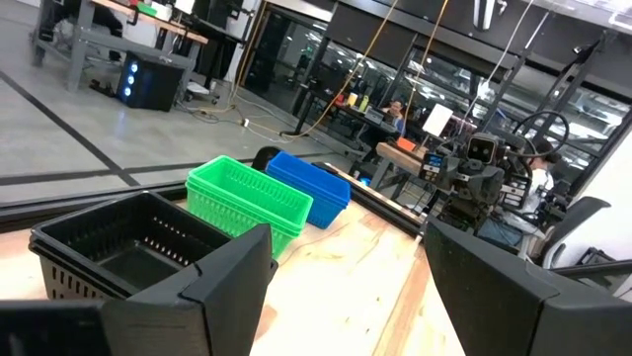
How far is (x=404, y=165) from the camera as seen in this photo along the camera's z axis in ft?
6.909

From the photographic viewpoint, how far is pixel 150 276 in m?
0.304

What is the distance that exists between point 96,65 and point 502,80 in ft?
15.809

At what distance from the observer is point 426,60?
15.129ft

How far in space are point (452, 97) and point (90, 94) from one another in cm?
437.6

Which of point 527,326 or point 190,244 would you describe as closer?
point 527,326

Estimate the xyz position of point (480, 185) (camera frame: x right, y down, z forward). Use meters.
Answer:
(0.260, 0.007, 0.513)

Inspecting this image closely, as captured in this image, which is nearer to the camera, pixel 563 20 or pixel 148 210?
pixel 148 210

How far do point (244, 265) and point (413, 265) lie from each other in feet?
1.905

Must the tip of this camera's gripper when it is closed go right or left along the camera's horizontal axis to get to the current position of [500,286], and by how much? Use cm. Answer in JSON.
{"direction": "right", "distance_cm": 2.9}

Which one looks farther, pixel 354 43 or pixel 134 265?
pixel 354 43

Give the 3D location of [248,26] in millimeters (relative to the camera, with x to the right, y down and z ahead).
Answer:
(-967, -2117, 4348)

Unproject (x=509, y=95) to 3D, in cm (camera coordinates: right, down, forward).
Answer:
(266.0, -120.2, 444.4)

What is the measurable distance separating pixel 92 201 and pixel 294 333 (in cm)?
26.1

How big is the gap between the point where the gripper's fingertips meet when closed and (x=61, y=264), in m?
0.223

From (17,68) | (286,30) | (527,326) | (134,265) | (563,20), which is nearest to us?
(527,326)

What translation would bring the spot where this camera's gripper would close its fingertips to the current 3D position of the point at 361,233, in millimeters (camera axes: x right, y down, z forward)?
(75, 86, 531)

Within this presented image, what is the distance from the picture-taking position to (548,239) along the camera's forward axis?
6.883ft

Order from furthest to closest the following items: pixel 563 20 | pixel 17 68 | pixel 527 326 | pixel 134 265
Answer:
pixel 563 20 > pixel 17 68 > pixel 134 265 > pixel 527 326

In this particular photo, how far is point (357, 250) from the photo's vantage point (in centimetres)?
56.1

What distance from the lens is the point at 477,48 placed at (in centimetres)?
441.3

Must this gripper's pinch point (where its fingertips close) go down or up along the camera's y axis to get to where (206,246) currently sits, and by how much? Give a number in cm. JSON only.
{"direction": "down", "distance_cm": 4.6}

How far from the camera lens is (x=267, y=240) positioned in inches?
3.79

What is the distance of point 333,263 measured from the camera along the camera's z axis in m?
0.486

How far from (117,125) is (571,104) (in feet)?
15.295

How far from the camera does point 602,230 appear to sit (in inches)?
82.39

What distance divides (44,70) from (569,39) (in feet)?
19.024
